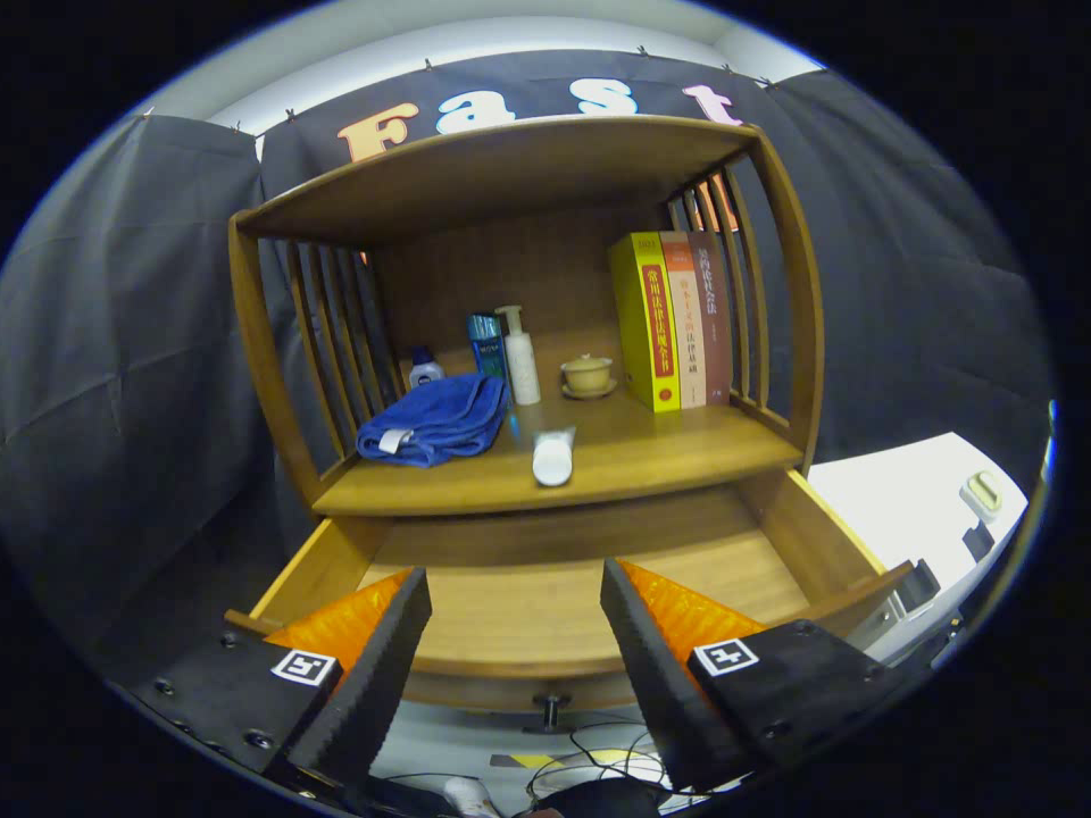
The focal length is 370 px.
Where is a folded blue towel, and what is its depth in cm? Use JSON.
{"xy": [434, 420], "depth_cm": 44.6}
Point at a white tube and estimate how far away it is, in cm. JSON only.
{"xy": [555, 455], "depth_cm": 34.6}
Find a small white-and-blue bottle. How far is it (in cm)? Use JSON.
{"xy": [425, 366], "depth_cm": 62.4}
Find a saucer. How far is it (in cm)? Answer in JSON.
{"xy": [589, 394], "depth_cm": 58.6}
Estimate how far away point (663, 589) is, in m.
0.113
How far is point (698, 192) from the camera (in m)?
0.370
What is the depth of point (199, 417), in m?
0.521
